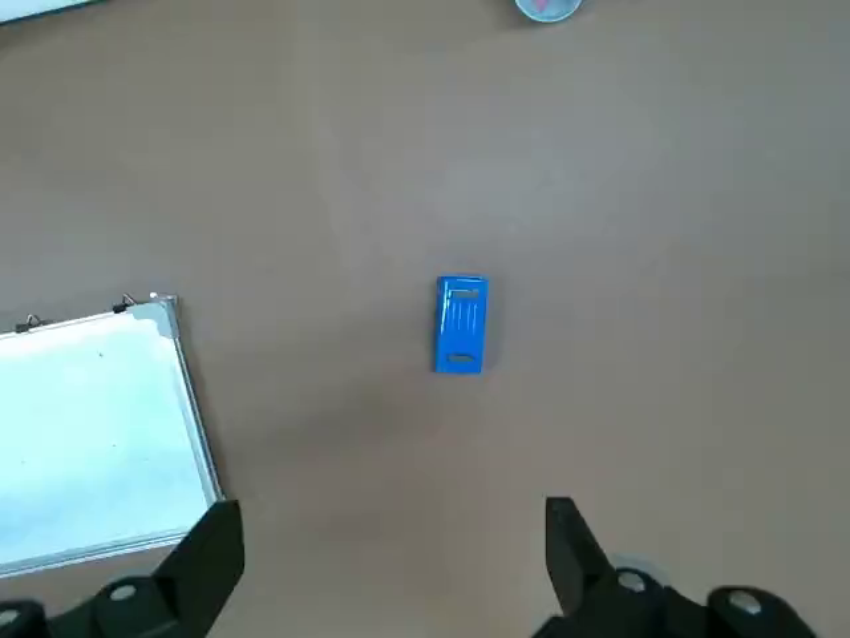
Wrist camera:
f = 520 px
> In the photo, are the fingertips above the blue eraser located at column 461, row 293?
no
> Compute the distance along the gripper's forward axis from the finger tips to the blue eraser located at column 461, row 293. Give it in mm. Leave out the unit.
421
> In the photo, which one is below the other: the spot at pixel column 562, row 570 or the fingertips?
the spot at pixel column 562, row 570
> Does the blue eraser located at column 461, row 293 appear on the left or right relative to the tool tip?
right
